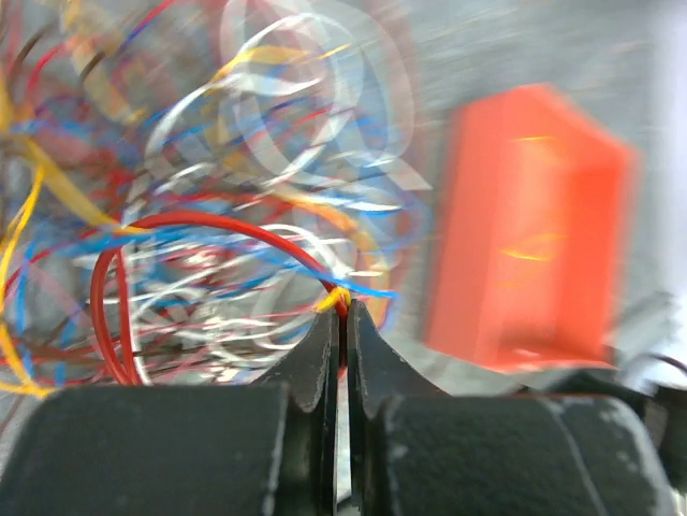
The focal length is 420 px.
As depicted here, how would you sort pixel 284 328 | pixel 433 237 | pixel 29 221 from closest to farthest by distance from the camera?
pixel 29 221
pixel 284 328
pixel 433 237

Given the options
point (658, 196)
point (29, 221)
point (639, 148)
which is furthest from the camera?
point (658, 196)

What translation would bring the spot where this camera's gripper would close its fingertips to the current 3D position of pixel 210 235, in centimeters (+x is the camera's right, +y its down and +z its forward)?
(-7.3, -3.1, 7.7)

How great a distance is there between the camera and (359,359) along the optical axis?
92 millimetres

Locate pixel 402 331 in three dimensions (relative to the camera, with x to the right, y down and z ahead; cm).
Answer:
(4.0, 5.4, 31.9)

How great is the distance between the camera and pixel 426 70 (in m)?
0.318

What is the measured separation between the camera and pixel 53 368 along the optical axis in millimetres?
194

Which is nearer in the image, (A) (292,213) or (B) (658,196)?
(A) (292,213)

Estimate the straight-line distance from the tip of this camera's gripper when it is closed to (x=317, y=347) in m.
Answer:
0.050

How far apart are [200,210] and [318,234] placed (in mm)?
75

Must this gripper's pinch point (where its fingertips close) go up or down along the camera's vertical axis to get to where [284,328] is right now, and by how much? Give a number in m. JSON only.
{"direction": "down", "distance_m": 0.023}

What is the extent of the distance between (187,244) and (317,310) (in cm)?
9.1

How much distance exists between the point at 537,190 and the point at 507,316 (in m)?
0.126

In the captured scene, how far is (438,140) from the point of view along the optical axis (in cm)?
32.9

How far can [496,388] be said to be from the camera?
0.395 metres

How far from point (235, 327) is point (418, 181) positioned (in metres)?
0.173

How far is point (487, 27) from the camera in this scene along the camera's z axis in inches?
13.98

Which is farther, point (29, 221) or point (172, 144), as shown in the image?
point (172, 144)

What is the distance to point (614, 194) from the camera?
1.283ft

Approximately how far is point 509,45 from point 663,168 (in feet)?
1.235

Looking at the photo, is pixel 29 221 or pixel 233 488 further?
pixel 29 221

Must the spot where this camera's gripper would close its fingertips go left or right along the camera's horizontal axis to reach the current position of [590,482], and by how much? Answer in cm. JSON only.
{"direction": "right", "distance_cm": 1.9}

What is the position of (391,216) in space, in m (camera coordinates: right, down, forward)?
(0.030, -0.031, 0.305)

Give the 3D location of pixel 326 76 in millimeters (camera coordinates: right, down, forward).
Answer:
(-14, -116, 267)

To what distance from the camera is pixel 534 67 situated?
0.398m

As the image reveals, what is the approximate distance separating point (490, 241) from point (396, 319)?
0.291ft

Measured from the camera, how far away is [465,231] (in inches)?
11.97
